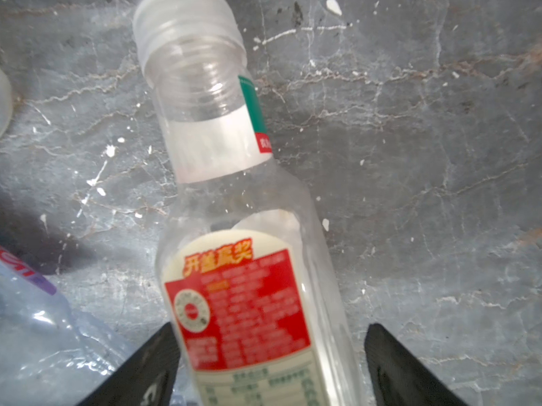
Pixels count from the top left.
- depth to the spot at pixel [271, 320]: 68 millimeters
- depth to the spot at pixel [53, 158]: 115 millimeters
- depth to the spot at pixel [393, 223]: 133 millimeters
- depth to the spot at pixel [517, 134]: 131 millimeters
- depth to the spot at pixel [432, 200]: 133 millimeters
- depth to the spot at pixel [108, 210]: 121 millimeters
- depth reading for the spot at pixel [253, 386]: 70 millimeters
